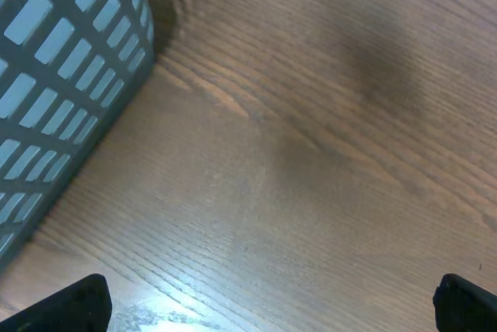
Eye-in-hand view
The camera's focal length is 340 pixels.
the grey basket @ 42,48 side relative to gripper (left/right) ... Left.
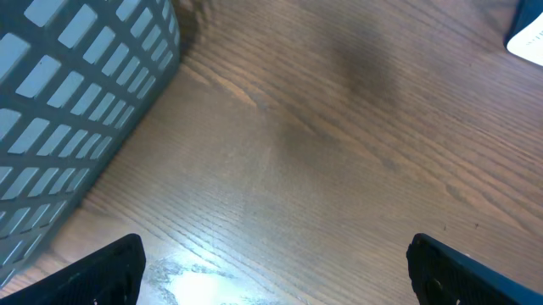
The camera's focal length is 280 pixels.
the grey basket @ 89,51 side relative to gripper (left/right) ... Left.
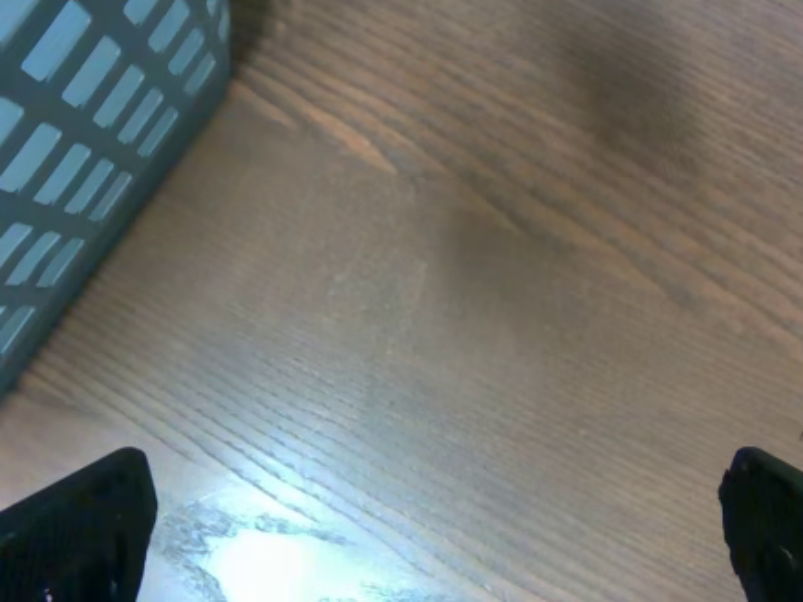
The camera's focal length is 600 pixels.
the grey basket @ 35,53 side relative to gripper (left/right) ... Left.
